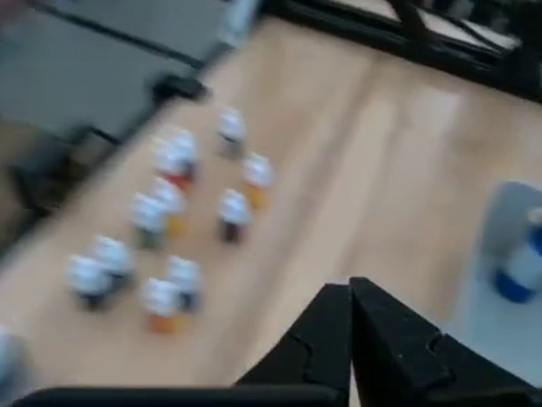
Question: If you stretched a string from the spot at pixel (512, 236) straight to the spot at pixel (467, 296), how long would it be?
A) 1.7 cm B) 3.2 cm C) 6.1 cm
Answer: C

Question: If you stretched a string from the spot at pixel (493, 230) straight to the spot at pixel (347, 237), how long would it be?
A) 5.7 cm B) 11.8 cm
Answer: B

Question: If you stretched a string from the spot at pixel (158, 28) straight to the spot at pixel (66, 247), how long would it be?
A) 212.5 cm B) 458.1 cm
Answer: A

